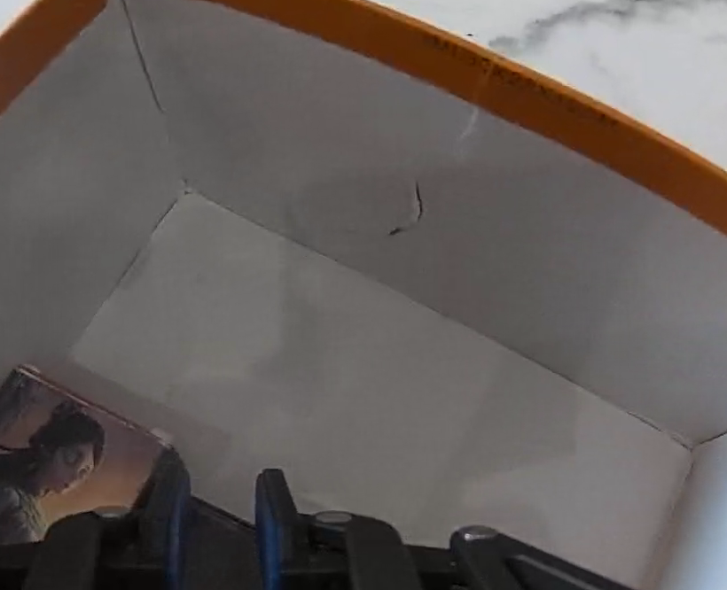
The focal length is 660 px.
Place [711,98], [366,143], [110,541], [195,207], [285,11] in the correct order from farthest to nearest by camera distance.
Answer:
1. [711,98]
2. [195,207]
3. [366,143]
4. [285,11]
5. [110,541]

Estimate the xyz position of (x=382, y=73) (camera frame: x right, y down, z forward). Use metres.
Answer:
(0.005, -0.046, 0.134)

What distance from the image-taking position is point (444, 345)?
0.216 m

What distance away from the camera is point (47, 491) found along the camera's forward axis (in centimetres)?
16.1

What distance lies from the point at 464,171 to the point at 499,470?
98 millimetres

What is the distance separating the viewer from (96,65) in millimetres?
151

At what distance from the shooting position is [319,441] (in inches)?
7.91

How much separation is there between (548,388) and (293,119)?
0.118 meters

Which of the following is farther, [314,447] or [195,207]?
[195,207]

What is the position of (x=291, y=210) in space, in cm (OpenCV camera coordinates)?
(-2.2, -2.6, 20.6)

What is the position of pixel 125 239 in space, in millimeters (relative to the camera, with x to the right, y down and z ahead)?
(-77, -19, 207)

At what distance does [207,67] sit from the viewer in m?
0.159

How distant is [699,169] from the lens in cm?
11.6

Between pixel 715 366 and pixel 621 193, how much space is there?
0.064 metres

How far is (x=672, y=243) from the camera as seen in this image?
0.443 feet

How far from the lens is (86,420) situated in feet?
0.565

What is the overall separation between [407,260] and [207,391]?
0.244 feet

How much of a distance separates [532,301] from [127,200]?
0.126 meters

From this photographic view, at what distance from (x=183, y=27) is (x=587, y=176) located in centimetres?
9.9

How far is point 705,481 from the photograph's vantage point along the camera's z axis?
0.194 m

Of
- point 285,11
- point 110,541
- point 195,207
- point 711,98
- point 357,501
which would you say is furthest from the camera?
point 711,98

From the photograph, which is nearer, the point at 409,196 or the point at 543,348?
the point at 409,196
